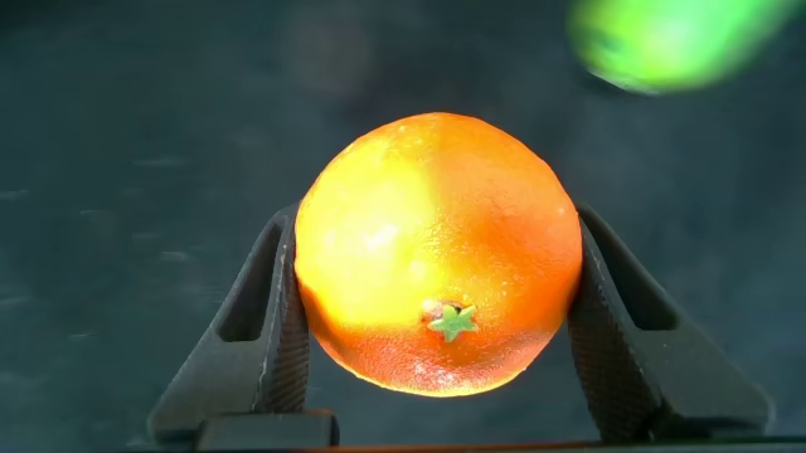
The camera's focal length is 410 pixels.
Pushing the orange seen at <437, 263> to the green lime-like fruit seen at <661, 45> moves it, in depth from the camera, farther
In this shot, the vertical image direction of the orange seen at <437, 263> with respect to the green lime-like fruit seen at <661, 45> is down.
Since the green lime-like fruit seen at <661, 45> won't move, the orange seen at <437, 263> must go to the right in the image to meet it.
